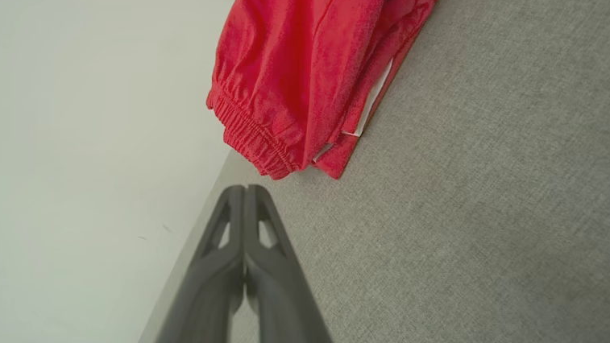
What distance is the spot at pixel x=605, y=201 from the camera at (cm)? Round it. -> 15
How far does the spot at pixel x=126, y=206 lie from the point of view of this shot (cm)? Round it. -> 62
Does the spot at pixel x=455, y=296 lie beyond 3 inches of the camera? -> Yes
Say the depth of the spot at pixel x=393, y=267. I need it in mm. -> 225
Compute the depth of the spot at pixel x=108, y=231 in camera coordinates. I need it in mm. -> 632
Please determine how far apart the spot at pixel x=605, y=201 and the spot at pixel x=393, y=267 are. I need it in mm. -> 103
